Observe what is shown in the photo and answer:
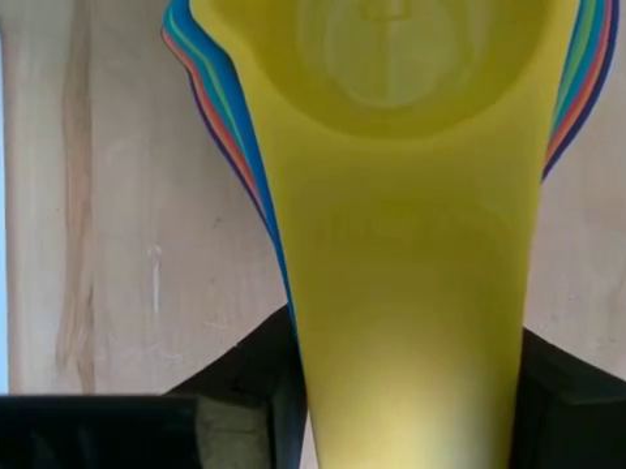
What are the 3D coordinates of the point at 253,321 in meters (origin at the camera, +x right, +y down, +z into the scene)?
(-0.020, 0.029, 0.142)

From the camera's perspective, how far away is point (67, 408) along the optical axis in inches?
1.40

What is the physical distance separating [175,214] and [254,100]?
0.09m

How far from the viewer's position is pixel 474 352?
0.07 metres

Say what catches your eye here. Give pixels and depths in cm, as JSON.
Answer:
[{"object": "yellow cup", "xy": [414, 196], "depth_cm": 6.3}]

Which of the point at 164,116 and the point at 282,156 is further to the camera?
the point at 164,116

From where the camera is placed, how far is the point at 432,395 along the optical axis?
0.07 m

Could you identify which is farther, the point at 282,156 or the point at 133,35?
the point at 133,35

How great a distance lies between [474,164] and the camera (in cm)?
6.1

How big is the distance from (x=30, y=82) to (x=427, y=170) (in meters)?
0.15

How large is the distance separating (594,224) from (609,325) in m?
0.03

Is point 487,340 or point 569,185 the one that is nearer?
point 487,340

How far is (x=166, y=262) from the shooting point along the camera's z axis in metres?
0.14

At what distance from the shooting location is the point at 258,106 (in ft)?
0.22

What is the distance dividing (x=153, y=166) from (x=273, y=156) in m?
0.09

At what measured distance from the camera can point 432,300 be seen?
0.218 feet

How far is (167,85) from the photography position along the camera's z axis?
147 millimetres

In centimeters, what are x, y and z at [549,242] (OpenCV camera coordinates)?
(7.7, 0.3, 13.4)
